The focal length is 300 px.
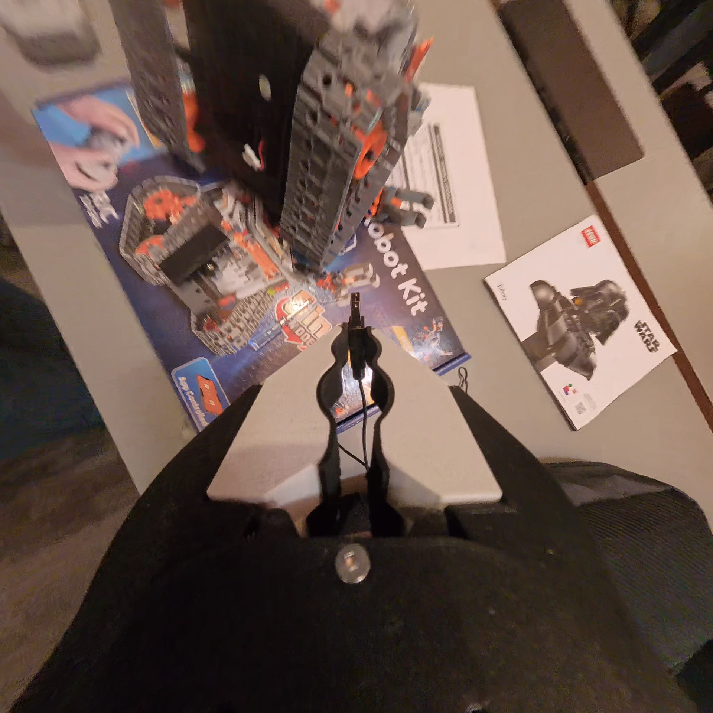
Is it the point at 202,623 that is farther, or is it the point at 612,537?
the point at 612,537

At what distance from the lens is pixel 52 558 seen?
1.027m

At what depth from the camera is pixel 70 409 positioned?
54.9 cm

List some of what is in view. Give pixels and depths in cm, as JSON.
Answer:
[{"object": "black connector", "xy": [355, 335], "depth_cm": 14.6}, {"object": "box", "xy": [409, 309], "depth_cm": 25.6}]

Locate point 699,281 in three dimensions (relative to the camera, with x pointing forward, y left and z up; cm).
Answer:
(38.7, -44.3, 9.7)

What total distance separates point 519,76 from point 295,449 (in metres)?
0.524

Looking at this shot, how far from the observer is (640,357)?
1.171ft

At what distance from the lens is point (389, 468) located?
7.0 cm

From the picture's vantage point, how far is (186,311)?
225 mm

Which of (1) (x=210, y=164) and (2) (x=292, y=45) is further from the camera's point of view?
(1) (x=210, y=164)

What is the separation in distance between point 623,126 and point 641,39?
1.750m

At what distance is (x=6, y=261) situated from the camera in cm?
108.3

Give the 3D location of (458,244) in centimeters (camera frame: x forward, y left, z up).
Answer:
(33.5, -11.4, 12.6)

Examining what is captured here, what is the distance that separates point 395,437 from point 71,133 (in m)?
0.327

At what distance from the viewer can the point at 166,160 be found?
23.3 centimetres

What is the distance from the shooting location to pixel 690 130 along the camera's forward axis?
138.5 cm

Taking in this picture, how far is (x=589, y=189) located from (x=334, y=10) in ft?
1.283

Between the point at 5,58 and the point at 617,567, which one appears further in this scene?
the point at 5,58
